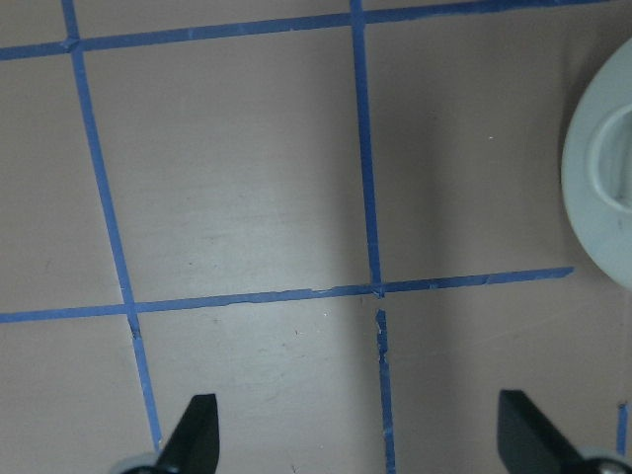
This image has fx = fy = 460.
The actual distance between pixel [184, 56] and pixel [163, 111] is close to 4.9 cm.
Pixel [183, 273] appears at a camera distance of 43.1 cm.
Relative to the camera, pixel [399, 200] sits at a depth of 41.2 cm.
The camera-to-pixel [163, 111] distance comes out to 39.5 cm.
